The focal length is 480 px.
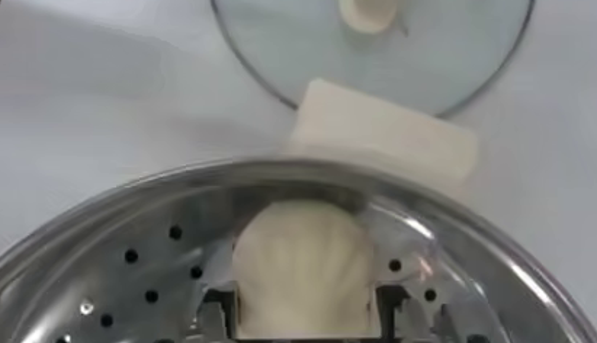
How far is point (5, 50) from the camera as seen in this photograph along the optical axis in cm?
38.4

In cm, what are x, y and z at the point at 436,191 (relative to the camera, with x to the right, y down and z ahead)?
(6.4, 0.9, 22.4)

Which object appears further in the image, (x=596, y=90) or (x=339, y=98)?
(x=596, y=90)

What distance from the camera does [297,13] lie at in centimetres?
40.5

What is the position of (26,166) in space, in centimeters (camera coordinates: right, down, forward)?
(-22.0, -0.4, 37.8)

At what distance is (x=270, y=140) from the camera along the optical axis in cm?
39.6

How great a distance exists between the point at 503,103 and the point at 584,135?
0.078 metres

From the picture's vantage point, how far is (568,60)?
0.423 metres

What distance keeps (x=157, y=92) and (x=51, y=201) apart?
123mm

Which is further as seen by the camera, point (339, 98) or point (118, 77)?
point (118, 77)

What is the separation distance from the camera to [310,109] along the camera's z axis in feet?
0.742

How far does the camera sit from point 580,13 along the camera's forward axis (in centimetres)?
42.7

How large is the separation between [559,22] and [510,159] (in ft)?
0.420

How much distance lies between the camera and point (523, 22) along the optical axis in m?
0.412

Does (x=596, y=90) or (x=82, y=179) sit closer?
(x=82, y=179)

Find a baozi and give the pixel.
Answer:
(301, 265)

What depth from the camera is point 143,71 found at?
15.44 inches

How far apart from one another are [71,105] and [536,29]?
39.8 centimetres
